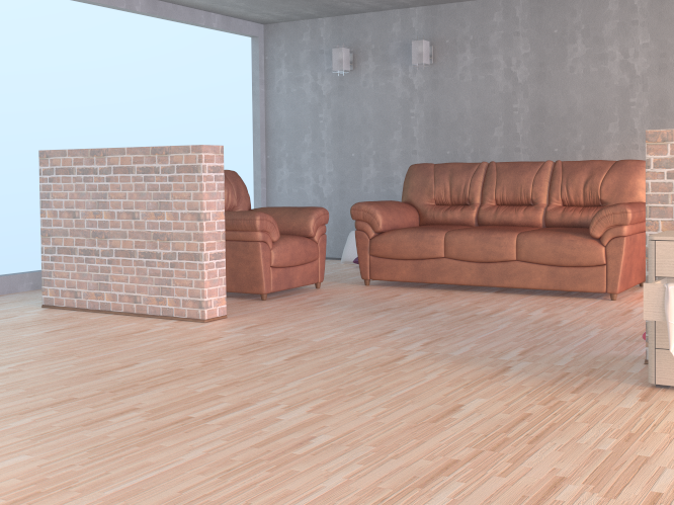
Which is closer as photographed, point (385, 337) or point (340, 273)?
point (385, 337)

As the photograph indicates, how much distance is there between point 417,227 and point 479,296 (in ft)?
2.87

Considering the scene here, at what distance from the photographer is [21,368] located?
13.8 feet

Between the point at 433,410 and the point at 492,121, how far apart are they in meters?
5.28

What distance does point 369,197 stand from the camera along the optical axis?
8930 millimetres

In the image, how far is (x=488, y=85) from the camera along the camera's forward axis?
26.8 ft

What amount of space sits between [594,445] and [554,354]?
1441mm

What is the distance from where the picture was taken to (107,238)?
18.9ft

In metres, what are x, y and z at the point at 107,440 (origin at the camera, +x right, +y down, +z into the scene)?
(-0.76, 0.62, 3.04)

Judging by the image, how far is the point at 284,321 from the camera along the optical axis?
540 centimetres

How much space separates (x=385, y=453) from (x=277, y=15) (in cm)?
682

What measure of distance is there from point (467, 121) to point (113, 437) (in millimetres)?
5894

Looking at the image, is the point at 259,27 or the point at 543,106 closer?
the point at 543,106

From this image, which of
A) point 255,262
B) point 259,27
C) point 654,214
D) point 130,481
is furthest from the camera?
point 259,27

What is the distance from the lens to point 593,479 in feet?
8.41

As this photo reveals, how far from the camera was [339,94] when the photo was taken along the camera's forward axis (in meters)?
9.02

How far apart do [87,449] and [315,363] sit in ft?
4.69

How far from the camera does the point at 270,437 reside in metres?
3.03

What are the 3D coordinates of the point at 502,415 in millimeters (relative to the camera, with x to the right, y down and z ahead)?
(596, 585, 3246)

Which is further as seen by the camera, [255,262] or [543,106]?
[543,106]

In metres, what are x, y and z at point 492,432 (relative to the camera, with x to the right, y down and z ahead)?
(0.52, 0.60, 3.04)

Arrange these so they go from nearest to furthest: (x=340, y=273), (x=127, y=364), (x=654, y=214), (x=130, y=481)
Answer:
1. (x=130, y=481)
2. (x=654, y=214)
3. (x=127, y=364)
4. (x=340, y=273)

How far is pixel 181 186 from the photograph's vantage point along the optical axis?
541 centimetres
